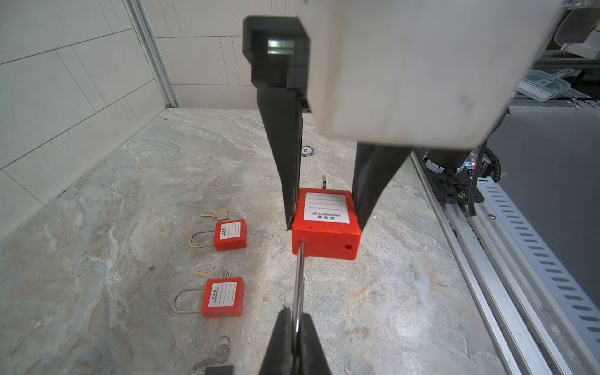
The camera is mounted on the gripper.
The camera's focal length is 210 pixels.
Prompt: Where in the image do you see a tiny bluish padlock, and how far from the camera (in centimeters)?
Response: Not in this picture.

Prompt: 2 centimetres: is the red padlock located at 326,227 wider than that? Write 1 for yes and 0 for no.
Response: 1

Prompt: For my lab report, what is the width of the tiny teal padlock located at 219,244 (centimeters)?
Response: No tiny teal padlock in view.

